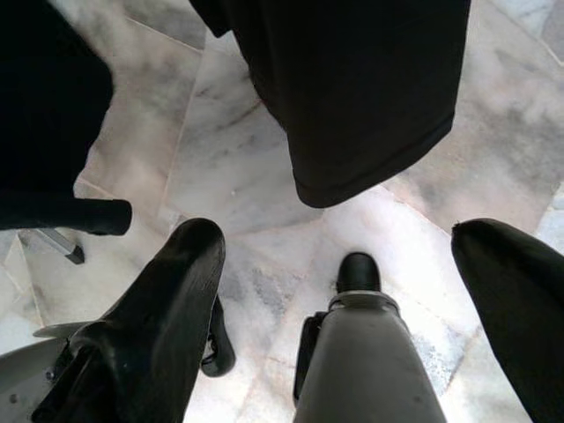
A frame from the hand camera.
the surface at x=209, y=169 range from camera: 67.9 cm
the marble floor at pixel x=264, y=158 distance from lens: 65.9 cm
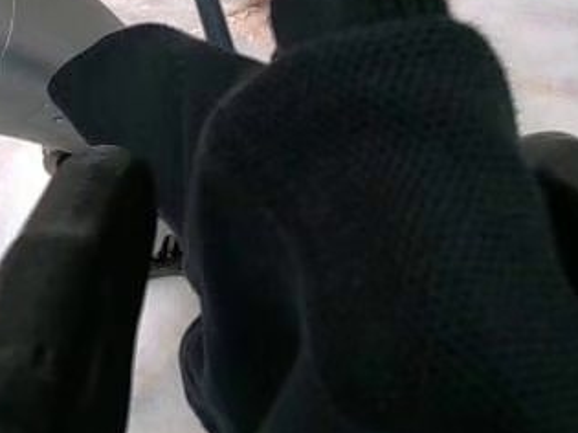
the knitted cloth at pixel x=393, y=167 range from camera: 5.9 cm
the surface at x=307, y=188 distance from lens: 6.3 cm
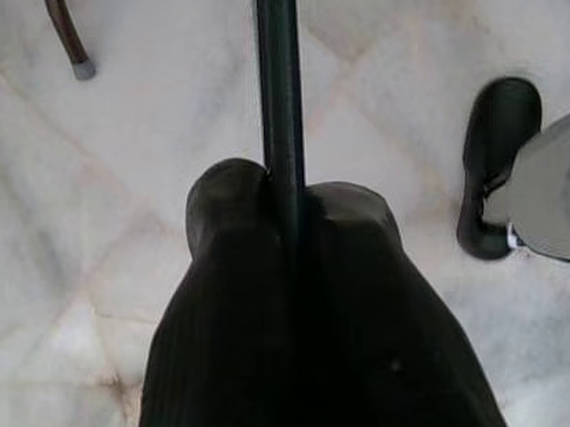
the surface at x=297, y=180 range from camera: 8.2 cm
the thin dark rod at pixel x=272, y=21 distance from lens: 7.7 cm
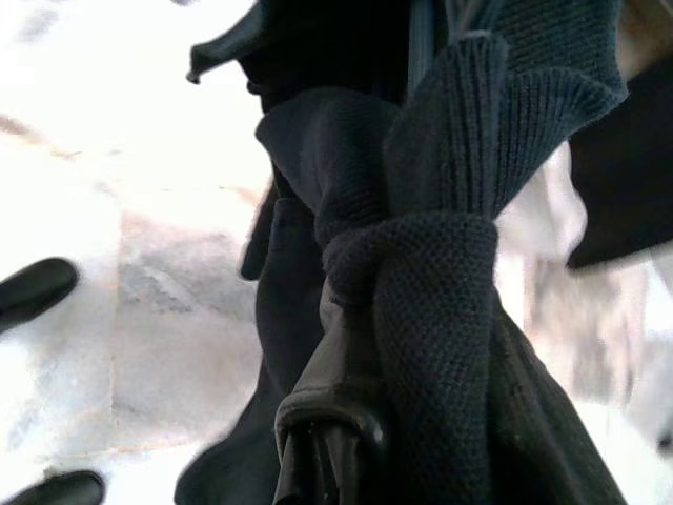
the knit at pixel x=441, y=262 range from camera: 5.4 cm
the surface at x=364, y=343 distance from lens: 6.3 cm
